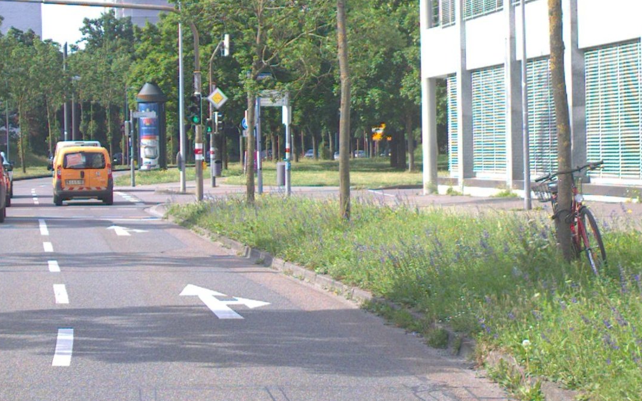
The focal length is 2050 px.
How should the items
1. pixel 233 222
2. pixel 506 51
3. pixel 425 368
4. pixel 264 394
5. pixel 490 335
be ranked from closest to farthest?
pixel 264 394 → pixel 425 368 → pixel 490 335 → pixel 233 222 → pixel 506 51

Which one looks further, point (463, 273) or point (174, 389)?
point (463, 273)

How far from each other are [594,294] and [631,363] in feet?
9.19

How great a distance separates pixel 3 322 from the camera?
1813cm

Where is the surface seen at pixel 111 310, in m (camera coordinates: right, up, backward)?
(-2.01, -1.06, -19.73)

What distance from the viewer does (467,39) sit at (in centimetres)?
5521

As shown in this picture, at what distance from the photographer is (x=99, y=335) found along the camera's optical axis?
17159mm

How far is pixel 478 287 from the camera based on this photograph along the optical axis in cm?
1842

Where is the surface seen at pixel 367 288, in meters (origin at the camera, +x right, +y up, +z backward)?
(0.49, -0.92, -21.70)

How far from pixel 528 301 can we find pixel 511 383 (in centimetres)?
299

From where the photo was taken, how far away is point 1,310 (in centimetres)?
1972

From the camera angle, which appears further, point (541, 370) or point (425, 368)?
point (425, 368)

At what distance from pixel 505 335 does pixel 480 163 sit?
1503 inches

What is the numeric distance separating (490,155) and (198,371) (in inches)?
1544

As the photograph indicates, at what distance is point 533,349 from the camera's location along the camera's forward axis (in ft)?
46.4

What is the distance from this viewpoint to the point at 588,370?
12558mm

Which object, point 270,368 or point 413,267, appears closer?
point 270,368

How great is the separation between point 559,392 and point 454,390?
1054 mm

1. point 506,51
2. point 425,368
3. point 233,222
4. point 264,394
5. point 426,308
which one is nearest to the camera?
point 264,394

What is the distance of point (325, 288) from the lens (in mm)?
22914

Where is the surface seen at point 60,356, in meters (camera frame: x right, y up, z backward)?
(-1.95, -1.17, -15.40)

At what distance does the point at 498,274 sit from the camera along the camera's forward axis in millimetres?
17985

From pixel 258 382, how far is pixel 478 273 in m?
5.63
